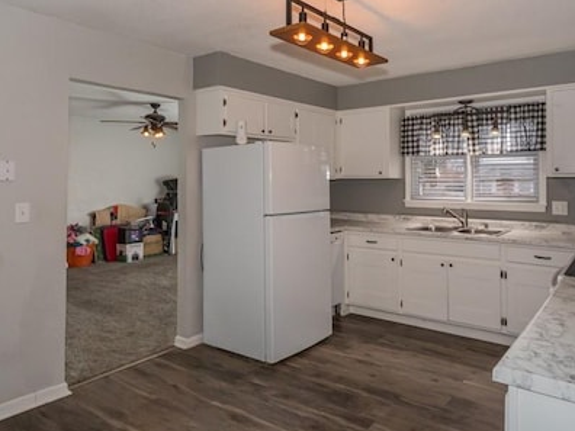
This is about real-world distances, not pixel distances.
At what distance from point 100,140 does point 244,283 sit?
5290 mm

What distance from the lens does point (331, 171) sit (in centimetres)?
452

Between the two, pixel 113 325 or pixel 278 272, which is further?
pixel 113 325

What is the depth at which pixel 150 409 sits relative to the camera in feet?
8.61

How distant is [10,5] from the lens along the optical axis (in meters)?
2.50

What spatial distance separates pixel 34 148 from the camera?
2667mm

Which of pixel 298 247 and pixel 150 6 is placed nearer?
pixel 150 6

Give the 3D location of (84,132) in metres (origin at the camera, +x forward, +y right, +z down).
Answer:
(7.16, -3.22, -1.35)

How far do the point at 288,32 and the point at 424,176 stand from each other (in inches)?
109

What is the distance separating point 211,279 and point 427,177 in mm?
2325

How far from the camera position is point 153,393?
281 centimetres

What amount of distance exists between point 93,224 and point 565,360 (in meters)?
7.29

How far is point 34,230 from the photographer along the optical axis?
270 centimetres

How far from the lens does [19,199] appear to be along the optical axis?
263 cm

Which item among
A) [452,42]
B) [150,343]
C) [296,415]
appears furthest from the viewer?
[150,343]

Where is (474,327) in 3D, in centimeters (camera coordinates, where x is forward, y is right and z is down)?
(341, 150, 89)

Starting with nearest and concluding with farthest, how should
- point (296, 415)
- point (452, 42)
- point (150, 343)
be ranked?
point (296, 415), point (452, 42), point (150, 343)

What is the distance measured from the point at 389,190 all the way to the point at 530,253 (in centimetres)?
163

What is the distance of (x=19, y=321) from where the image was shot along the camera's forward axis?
2.68 meters

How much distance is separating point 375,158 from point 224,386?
8.22 ft

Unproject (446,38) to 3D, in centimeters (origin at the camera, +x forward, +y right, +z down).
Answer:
(292, 114, -127)

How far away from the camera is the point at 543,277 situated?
3034mm

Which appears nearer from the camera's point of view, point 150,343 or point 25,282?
point 25,282
